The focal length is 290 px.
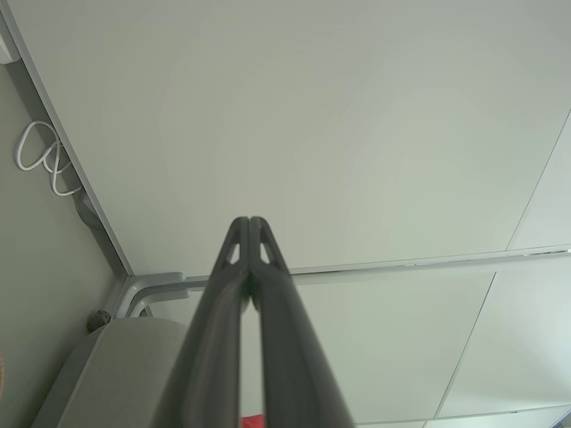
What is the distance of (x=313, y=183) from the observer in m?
0.745

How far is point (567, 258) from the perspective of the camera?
3.086 ft

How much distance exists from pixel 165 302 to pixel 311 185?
63.2cm

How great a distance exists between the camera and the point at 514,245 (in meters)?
0.908

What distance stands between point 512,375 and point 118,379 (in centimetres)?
152.7

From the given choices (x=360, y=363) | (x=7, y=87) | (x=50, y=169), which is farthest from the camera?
(x=360, y=363)

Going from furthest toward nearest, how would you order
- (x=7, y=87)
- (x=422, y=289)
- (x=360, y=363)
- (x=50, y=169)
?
1. (x=360, y=363)
2. (x=422, y=289)
3. (x=50, y=169)
4. (x=7, y=87)

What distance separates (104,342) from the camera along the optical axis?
2.143 ft

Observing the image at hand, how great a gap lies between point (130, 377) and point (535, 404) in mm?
1835

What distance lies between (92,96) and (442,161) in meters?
0.829

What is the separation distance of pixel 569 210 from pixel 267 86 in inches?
35.52

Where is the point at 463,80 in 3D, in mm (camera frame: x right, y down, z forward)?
(378, -285, 635)

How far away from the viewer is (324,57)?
0.588 meters

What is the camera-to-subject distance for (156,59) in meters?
0.559

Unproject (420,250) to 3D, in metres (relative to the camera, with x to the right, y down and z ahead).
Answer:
(0.395, 0.107, 0.895)

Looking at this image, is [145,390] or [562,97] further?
[562,97]

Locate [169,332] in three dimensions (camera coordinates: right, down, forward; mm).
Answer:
(-285, 291, 693)

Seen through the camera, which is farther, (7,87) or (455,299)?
(455,299)

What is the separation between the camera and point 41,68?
54.2cm

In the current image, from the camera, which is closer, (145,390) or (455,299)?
(145,390)

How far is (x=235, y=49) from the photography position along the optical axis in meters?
0.564

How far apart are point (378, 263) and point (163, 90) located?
756mm

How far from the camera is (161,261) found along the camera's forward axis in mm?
858
